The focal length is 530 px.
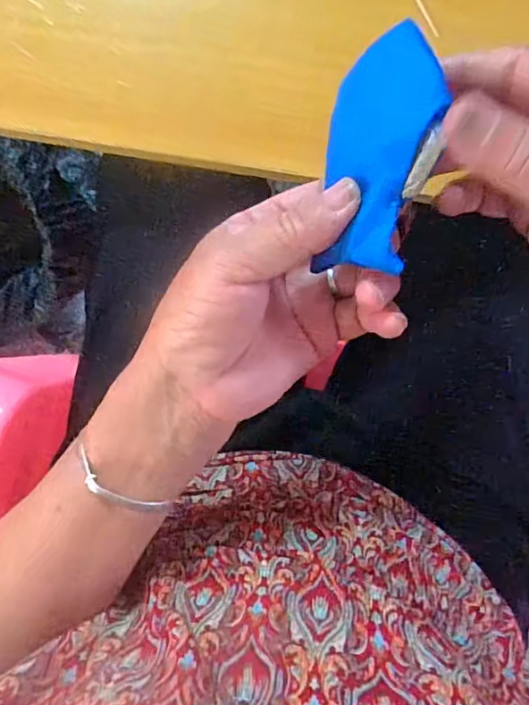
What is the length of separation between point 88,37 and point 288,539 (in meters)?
0.31

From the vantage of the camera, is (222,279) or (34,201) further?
(34,201)

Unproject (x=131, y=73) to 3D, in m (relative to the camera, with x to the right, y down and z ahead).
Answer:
(-0.080, -0.167, 0.320)

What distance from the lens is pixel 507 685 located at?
0.927ft

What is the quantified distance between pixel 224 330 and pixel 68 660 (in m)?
0.17

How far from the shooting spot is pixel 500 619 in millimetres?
333

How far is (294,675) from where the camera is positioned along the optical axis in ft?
0.76

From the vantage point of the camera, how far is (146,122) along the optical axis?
1.083ft

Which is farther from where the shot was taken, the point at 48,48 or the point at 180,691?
the point at 48,48

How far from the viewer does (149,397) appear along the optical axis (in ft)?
0.77

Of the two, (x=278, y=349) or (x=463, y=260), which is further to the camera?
(x=463, y=260)

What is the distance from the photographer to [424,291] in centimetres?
42.3

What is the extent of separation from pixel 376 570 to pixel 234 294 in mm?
184

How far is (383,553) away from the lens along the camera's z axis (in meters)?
0.31

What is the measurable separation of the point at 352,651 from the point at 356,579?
0.04 metres

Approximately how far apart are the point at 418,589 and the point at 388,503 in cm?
5.6

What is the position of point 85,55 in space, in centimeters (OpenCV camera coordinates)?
(-10.5, -17.4, 31.3)

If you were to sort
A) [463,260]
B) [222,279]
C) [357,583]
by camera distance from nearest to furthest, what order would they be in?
[222,279], [357,583], [463,260]

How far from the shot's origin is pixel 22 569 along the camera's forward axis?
0.821 feet

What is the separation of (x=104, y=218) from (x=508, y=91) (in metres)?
0.44

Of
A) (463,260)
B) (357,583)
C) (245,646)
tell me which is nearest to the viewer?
(245,646)

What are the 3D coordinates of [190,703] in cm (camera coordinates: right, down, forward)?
(-2.8, 13.6, 20.7)

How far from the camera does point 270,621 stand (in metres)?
0.25
